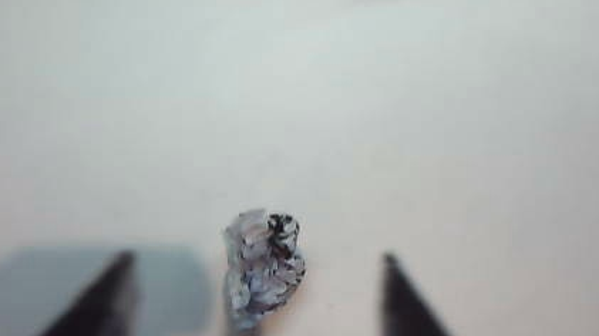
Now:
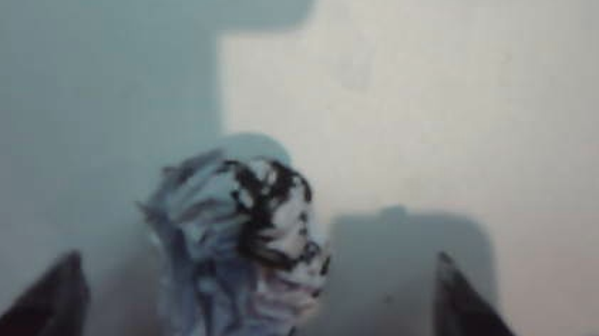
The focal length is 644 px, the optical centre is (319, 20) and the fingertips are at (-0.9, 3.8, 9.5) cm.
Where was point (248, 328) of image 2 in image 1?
[267, 288]
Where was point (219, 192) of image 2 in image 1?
[262, 222]
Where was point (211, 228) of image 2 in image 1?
[257, 239]
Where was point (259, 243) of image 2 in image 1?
[278, 240]
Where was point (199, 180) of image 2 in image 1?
[253, 217]
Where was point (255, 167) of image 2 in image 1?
[277, 213]
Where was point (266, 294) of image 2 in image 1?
[277, 271]
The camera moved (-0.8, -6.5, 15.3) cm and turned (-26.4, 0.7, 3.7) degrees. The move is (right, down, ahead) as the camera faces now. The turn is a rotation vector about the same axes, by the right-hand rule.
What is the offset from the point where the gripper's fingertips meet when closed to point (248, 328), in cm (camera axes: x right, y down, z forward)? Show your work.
In image 1: (267, 288)
Lens distortion: small
Without the rotation = (267, 288) rotated by (26.4, -0.7, -3.7) degrees = (270, -20)
Shift in y = -20 - 328 = -348 px
Pixels from centre = -20 - 20 = -40 px
Depth = (focal length · move down - pixels from centre · move ahead) / shift = (644 · (-6.5) - (-40) · 15.3) / (-348) = (-4186 - (-612)) / (-348) = -3574 / (-348) = 10.3 cm
Right of the camera = (x - centre x) · depth / focal length = (248 - 319) · 10.3 / 644 = -1.1 cm
Down from the camera = (y - centre y) · depth / focal length = (328 - 20) · 10.3 / 644 = 4.9 cm
From the fingertips = (right, down, depth) - fingertips = (-1.1, 4.9, 10.3) - (-0.9, 3.8, 9.5) = (-0.2, 1.1, 0.8) cm
Between the fingers? maybe
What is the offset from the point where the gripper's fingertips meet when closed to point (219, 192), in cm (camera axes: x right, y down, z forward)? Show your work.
In image 1: (262, 222)
Lens distortion: small
Without the rotation = (262, 222) rotated by (26.4, -0.7, -3.7) degrees = (259, -78)
Shift in y = -78 - 192 = -270 px
Pixels from centre = -78 - 20 = -98 px
Depth = (focal length · move down - pixels from centre · move ahead) / shift = (644 · (-6.5) - (-98) · 15.3) / (-270) = (-4186 - (-1499.4)) / (-270) = -2686.6 / (-270) = 10.0 cm
Right of the camera = (x - centre x) · depth / focal length = (219 - 319) · 10.0 / 644 = -1.6 cm
Down from the camera = (y - centre y) · depth / focal length = (192 - 20) · 10.0 / 644 = 2.7 cm
From the fingertips = (right, down, depth) - fingertips = (-1.6, 2.7, 10.0) - (-0.9, 3.8, 9.5) = (-0.7, -1.1, 0.5) cm
Between the fingers? maybe
